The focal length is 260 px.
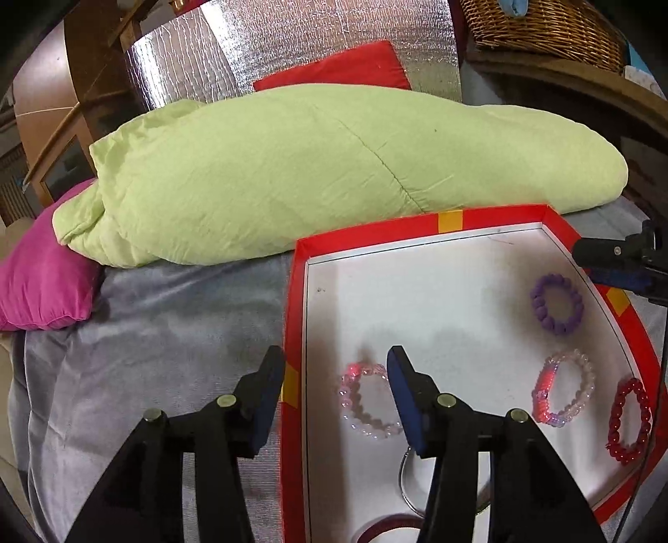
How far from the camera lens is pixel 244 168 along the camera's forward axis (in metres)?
0.184

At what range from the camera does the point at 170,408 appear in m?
0.171

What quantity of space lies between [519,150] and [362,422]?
26.3 cm

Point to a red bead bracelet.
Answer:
(628, 420)

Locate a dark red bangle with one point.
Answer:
(388, 529)

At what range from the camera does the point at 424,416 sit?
71 mm

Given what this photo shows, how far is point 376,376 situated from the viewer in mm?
154

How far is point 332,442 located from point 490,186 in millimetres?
240

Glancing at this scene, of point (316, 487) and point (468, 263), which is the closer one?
point (316, 487)

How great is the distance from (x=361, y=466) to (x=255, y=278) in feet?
0.664

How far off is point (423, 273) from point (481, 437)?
0.150 meters

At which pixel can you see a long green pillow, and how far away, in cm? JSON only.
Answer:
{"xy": [326, 166], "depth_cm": 18.6}

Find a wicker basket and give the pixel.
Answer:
(538, 29)

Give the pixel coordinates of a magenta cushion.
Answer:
(37, 284)

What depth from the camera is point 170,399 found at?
0.580 feet

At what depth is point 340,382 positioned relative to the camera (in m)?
0.156

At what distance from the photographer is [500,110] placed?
264 millimetres

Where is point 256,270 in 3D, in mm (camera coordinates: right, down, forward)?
(-82, -18, 265)

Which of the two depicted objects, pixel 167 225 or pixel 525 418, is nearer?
pixel 525 418

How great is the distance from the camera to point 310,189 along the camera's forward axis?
197 millimetres

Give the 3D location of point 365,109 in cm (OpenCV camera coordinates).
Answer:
(2.6, -14.6, 17.3)

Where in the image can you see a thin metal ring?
[407, 480]

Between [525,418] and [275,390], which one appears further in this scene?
[275,390]
